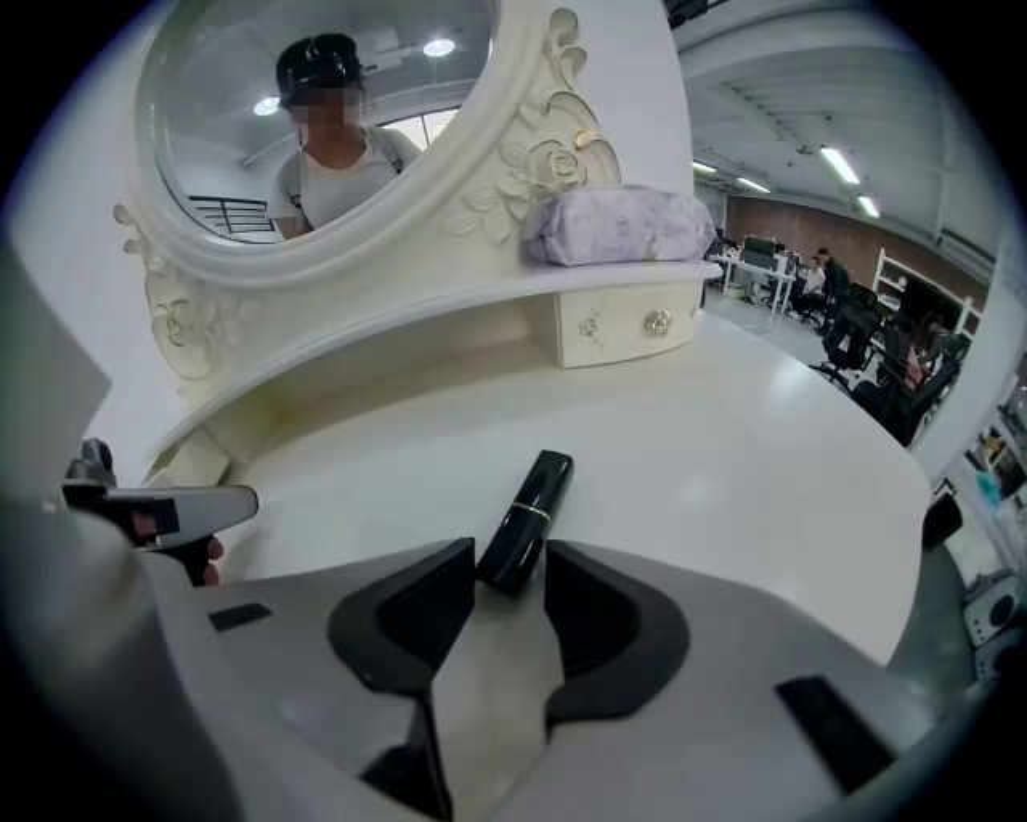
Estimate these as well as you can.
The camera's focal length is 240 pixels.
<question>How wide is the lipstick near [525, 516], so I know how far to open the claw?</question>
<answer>0.9 inches</answer>
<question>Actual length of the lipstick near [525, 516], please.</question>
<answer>3.0 inches</answer>
